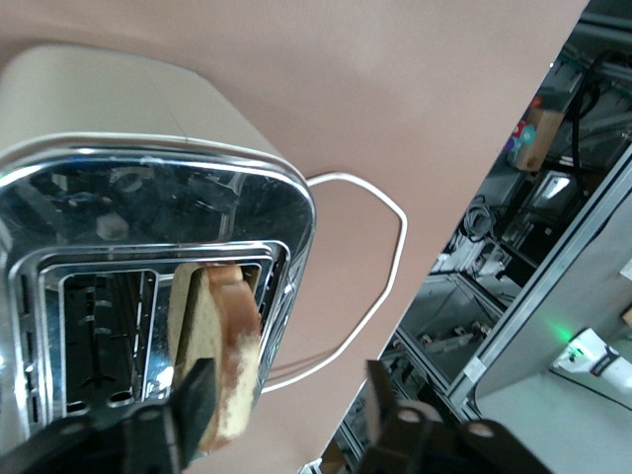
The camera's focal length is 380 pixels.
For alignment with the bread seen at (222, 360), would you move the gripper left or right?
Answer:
left
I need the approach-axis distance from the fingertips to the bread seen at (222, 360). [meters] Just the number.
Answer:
0.014
